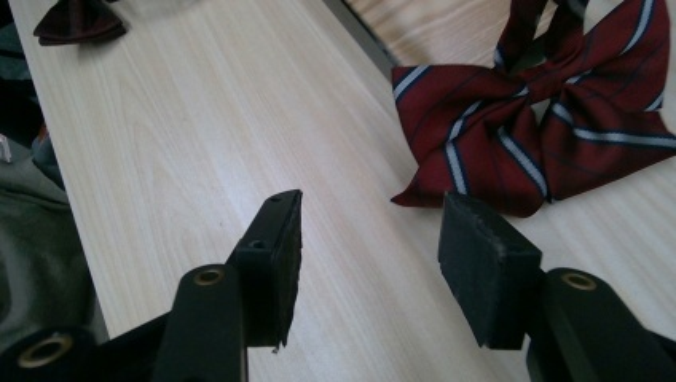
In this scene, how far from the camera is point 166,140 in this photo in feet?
0.78

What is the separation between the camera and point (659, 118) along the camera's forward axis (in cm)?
16.9

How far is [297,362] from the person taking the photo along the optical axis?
0.18m

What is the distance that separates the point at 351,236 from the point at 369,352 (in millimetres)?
61

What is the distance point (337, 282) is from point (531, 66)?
14.6 cm

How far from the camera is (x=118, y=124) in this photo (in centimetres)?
25.1

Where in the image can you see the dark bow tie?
(75, 19)

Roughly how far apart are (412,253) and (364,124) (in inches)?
3.20

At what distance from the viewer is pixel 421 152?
0.566ft

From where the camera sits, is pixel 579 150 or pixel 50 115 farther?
pixel 50 115

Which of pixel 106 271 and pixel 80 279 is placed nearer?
pixel 106 271

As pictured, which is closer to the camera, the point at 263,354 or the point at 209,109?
the point at 263,354

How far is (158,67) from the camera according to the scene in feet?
0.84

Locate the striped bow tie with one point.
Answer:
(541, 126)

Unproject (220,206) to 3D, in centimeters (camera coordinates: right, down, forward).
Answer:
(-7.3, 1.0, 21.7)

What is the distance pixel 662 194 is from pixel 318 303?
0.594 ft

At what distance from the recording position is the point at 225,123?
231 millimetres

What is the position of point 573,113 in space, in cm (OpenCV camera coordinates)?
(11.2, -3.7, 16.4)

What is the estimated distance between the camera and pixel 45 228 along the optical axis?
294 mm
